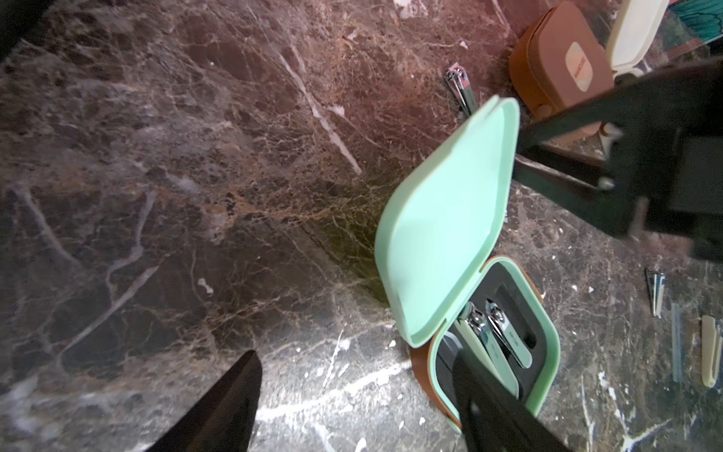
Input: How far away does point (186,134) sit from the point where this was shot?
(1) 133mm
(2) 14mm
(3) 63mm
(4) 30mm
Output: (1) 133mm
Input: From where the camera sits, does point (469,362) lie nearer than point (501,167)?
(1) Yes
(2) No
Output: (1) Yes
Input: Roughly how far is point (462,417) from point (469,362) in the actual scene?
(1) 72mm
(2) 22mm
(3) 39mm
Output: (2) 22mm
Input: How much extra distance from the camera does point (589,174) have compared with point (462,417)?
(1) 74mm
(2) 133mm
Output: (1) 74mm
Input: Tell me the distance between the camera and point (81,368).
(1) 108mm
(2) 54mm
Output: (1) 108mm
Input: Depth to point (288,421), please.
(1) 85mm
(2) 138mm
Output: (2) 138mm
Input: Between point (81,368) and point (186,134), what's the distance?
(1) 159mm
(2) 109mm
(3) 74mm
(4) 51mm
Output: (2) 109mm
